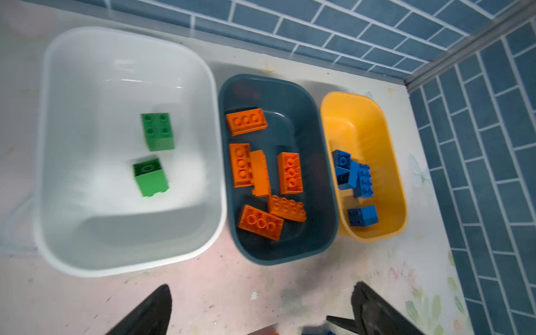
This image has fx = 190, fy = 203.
Q: Which would be the incorrect pick if the instruction was 'take the one on the left in this view', the square green brick at (157, 123) or the orange lego at (259, 222)? Return JSON.
A: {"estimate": "the orange lego"}
Q: Suppose the image is a map with north at the top. Is the square green brick at (157, 123) north of the orange lego at (259, 222)? Return JSON.
A: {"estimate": "yes"}
Q: If the robot grabbed the orange lego at (259, 222) when it meant to grab the square green brick at (157, 123), did it err to the left or right? Return JSON.
A: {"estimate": "right"}
Q: If the photo were mistakenly rotated 180 degrees and then flipped top-to-bottom, which side of centre would the white container at (114, 74) be on, right or left? Return JSON.
A: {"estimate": "right"}
Q: Taking the top-left corner as the origin, which would have the minimum y pixel coordinate, the orange lego at (259, 222) or the square green brick at (157, 123)? Return JSON.
A: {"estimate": "the square green brick"}
